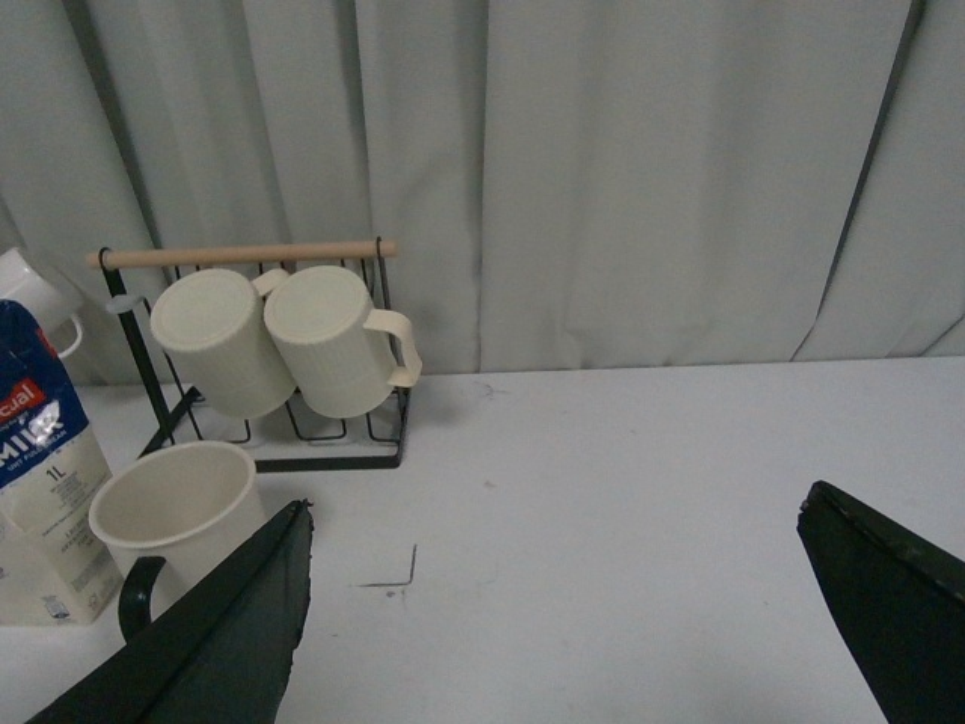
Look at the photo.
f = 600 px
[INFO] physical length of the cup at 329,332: 116 millimetres
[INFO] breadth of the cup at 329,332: 83 millimetres
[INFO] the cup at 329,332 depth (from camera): 405 millimetres
